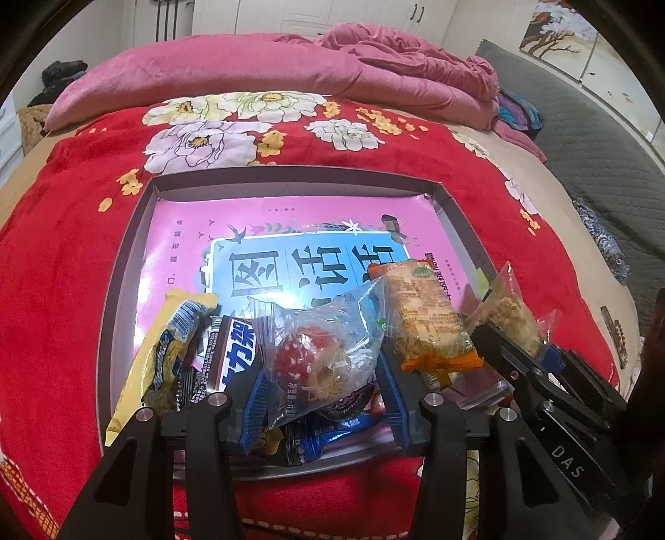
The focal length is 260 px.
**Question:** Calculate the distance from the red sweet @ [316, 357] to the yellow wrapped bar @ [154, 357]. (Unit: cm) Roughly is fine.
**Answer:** Straight-line distance, the red sweet @ [316, 357] to the yellow wrapped bar @ [154, 357]: 9 centimeters.

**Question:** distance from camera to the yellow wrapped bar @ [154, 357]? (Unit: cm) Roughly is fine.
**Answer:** The yellow wrapped bar @ [154, 357] lies at roughly 11 centimeters from the camera.

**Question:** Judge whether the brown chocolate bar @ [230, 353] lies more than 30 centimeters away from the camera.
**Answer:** Nope.

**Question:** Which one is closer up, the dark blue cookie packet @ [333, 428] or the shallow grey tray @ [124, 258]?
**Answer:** The dark blue cookie packet @ [333, 428] and the shallow grey tray @ [124, 258] differ in depth, and the closer of them is the dark blue cookie packet.

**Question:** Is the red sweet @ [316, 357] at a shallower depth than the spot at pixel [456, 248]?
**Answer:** Yep.

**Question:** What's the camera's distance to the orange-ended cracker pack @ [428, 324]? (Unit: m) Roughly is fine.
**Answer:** Measured from the camera, the orange-ended cracker pack @ [428, 324] is 0.14 meters away.

